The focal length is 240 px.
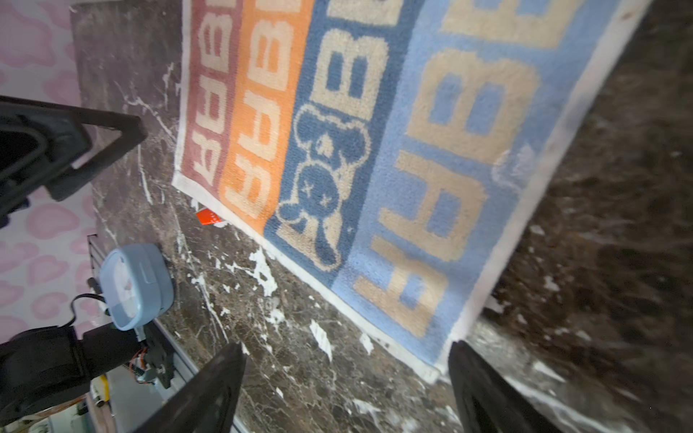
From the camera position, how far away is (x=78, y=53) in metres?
0.406

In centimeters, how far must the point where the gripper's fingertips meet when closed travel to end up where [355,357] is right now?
7.2

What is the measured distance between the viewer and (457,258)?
11.1cm

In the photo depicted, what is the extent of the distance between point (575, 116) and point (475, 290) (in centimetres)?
7.2

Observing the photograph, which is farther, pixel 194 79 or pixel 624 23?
pixel 194 79

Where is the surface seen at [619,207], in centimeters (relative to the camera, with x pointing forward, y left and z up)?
(8.2, -9.3, 0.3)

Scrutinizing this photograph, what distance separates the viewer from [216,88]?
19.2cm

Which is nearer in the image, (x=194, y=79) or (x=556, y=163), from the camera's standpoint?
(x=556, y=163)

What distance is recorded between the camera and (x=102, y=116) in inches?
6.58

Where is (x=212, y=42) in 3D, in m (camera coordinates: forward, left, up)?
(0.186, 0.102, 0.126)

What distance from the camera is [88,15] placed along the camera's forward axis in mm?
352

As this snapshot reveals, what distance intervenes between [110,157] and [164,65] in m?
0.125

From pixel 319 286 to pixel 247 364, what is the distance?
14.2 centimetres

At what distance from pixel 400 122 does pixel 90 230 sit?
753mm

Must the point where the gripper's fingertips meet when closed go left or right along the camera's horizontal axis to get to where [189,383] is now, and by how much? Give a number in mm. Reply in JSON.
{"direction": "left", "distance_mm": 46}

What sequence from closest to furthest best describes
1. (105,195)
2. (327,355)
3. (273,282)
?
(327,355)
(273,282)
(105,195)

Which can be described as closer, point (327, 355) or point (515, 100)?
point (515, 100)

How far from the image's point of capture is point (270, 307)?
202 millimetres

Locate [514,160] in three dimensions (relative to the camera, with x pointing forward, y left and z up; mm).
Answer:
(96, -67, 21)

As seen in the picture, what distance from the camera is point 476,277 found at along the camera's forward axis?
0.360 feet

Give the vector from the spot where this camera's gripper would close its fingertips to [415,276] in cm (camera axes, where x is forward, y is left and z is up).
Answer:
(2.8, -3.6, 2.3)

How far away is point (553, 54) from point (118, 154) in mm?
257

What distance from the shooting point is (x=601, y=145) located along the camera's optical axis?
0.083 metres

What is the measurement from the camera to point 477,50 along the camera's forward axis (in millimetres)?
94

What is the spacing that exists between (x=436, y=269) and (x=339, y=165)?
0.071 meters

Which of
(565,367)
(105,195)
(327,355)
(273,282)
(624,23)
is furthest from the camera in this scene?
(105,195)

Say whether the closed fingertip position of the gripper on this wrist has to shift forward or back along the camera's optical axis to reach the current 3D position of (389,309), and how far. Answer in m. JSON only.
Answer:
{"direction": "forward", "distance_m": 0.039}
